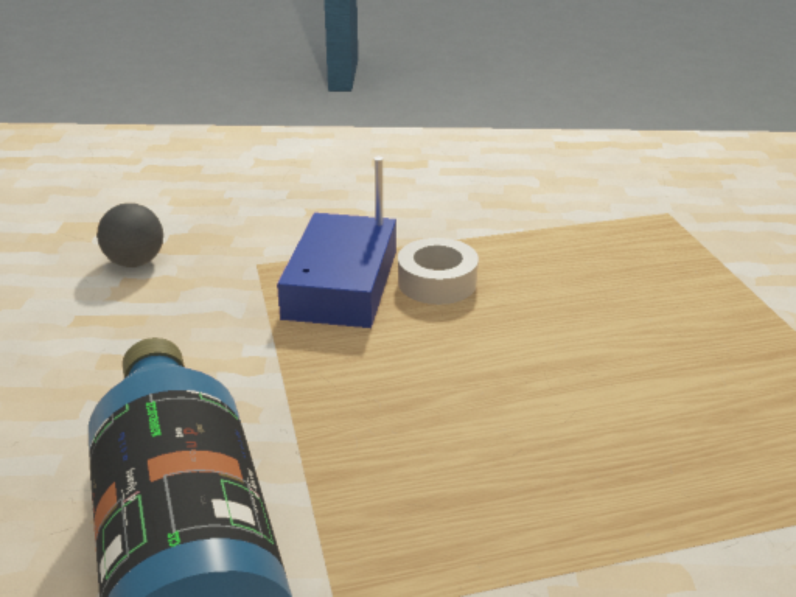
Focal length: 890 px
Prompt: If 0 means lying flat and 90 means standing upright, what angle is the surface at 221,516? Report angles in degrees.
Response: 24

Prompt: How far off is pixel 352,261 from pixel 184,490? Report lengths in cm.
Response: 24.4

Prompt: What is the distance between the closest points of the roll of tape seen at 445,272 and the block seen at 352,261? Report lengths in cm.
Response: 0.7

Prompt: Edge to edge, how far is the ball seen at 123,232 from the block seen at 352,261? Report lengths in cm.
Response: 9.3

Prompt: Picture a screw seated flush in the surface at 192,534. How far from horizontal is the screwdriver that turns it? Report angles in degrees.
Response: 86

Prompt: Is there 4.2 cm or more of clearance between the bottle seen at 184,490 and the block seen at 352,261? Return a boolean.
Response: true

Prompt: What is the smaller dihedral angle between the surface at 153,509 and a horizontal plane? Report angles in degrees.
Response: 16

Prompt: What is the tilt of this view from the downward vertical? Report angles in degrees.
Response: 57

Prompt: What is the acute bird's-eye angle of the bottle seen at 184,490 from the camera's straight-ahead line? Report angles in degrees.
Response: 19

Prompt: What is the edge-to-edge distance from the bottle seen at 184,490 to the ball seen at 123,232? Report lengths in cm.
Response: 14.2

